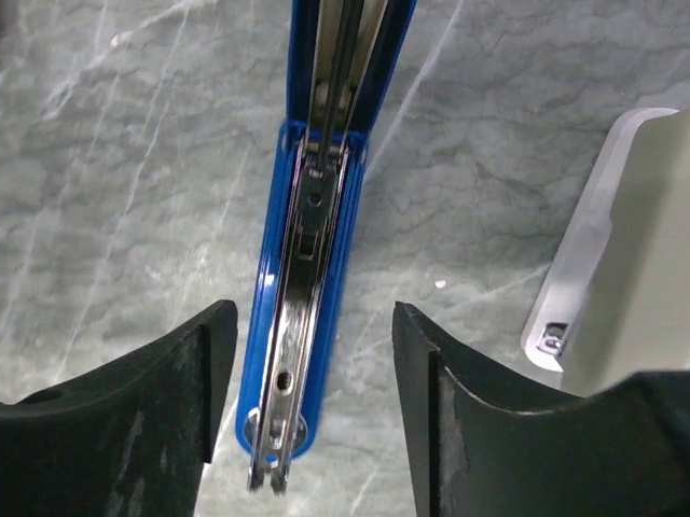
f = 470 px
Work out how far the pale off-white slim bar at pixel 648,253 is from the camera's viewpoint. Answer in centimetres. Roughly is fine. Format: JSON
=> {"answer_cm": 14}
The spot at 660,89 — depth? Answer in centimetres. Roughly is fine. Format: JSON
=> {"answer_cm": 17}
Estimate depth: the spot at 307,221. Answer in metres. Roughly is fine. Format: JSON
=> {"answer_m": 0.15}
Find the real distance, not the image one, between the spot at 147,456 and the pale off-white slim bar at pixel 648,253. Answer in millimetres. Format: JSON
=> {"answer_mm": 142}
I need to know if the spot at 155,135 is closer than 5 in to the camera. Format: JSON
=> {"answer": false}
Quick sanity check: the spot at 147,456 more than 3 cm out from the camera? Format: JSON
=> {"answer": true}
